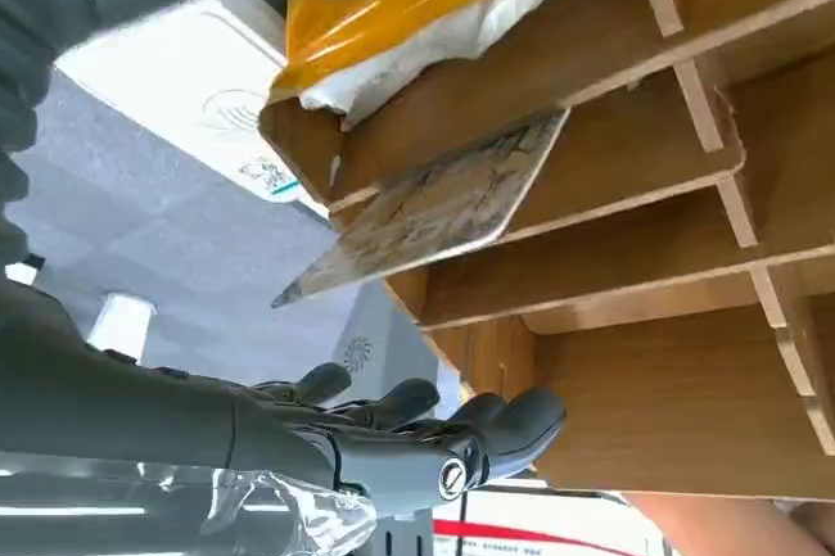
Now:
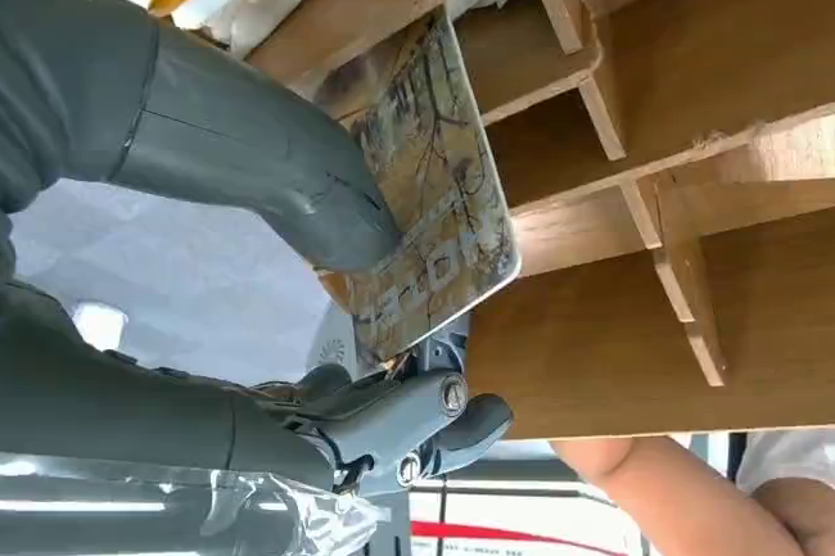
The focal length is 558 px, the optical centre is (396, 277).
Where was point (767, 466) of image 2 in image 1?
hidden
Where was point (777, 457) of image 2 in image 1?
hidden
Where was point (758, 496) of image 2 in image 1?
[796, 515]
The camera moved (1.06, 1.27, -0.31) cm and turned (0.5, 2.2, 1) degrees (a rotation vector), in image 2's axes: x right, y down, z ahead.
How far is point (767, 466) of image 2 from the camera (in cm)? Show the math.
In image 1: hidden, so can't triangulate
Depth ≈ 56.9 cm
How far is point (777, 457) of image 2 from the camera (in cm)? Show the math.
In image 1: hidden, so can't triangulate
Depth ≈ 56.1 cm
